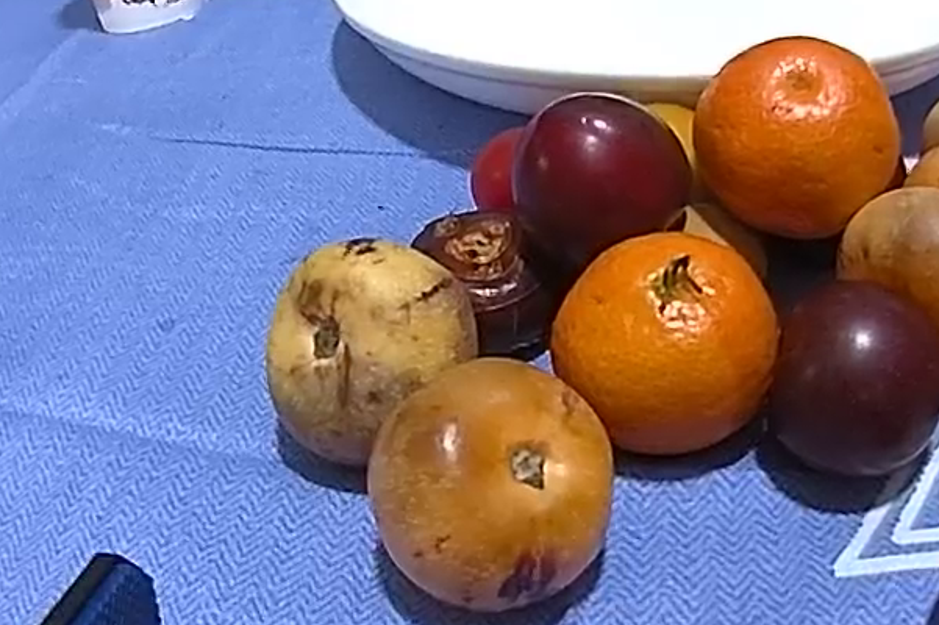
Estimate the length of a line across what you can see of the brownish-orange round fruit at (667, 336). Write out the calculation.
Real size ≈ 4.4 cm
Edges: (599, 256), (743, 425)
Apparent size = √((743 − 599)² + (425 − 256)²) = 222 px
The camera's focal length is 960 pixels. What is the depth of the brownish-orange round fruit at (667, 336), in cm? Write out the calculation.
Distance from the camera = focal length × real size / apparent size = 960 × 4.4 / 222 = 19.0 cm
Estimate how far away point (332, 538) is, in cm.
18.6
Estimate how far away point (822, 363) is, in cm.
17.7
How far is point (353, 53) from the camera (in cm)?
35.6
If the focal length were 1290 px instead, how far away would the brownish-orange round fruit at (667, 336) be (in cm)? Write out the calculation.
Distance from the camera = focal length × real size / apparent size = 1290 × 4.4 / 222 = 25.6 cm
